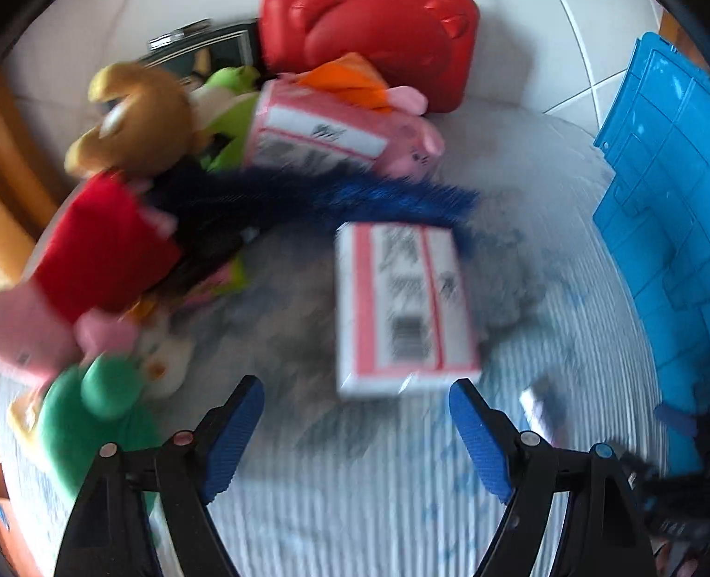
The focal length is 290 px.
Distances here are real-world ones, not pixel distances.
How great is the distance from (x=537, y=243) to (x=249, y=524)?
1.112ft

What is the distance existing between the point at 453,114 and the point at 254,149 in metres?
0.337

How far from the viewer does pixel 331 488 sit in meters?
0.142

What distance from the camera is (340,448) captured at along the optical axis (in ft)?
0.511

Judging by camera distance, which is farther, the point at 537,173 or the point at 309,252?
the point at 537,173

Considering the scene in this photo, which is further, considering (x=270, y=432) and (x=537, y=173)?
(x=537, y=173)

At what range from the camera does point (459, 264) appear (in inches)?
8.84

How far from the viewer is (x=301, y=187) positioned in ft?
0.723

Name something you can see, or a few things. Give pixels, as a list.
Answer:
- tissue pack (401,311)

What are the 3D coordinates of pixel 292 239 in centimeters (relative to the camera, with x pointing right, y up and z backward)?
(-5.3, 4.1, -23.5)

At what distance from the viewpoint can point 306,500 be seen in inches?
5.43

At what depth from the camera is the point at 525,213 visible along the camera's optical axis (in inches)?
10.34

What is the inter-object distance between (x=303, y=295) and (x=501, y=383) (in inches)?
6.26

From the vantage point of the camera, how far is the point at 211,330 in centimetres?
19.4

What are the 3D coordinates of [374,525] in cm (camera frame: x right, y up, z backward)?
(1.2, -14.4, -13.0)

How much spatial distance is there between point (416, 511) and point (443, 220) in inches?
8.69

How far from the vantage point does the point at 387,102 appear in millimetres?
226

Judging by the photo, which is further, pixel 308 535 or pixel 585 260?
pixel 585 260
